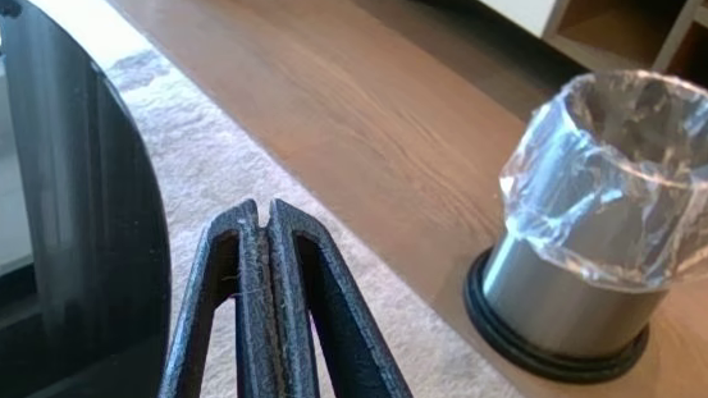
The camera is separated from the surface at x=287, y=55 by 146.6 centimeters.
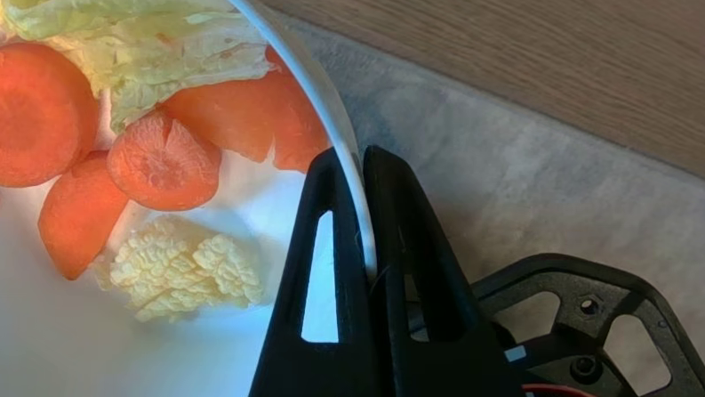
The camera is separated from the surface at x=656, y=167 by 76.1 centimeters.
